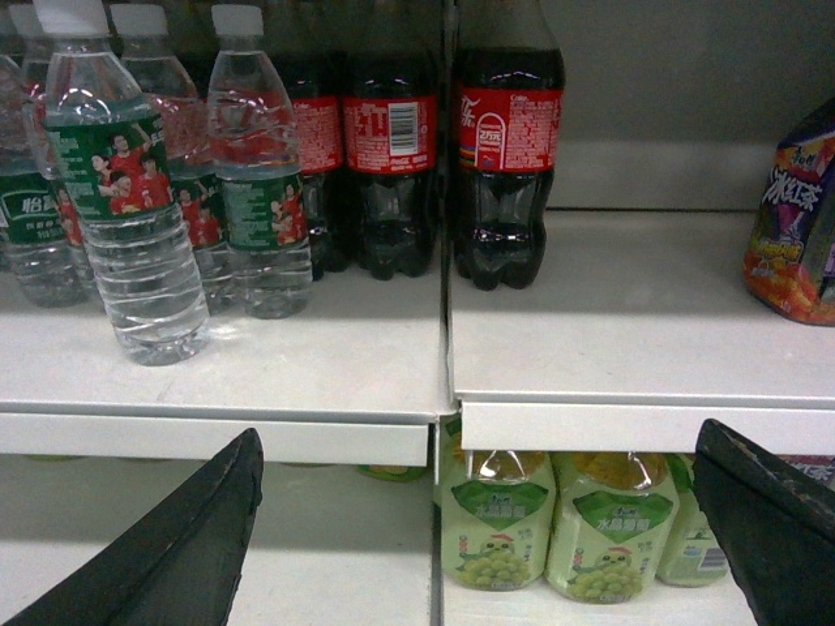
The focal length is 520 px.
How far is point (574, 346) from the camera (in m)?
0.377
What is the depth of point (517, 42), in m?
0.392
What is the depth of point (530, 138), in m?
0.387
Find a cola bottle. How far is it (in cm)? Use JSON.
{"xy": [514, 71], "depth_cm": 37.6}
